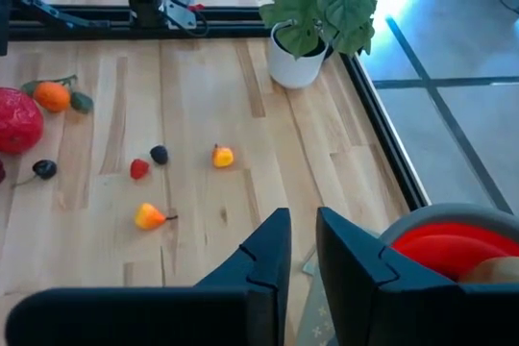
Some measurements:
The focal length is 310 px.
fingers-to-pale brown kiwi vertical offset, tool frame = 0.077 metres down
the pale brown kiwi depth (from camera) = 0.205 metres
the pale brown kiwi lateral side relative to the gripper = Right
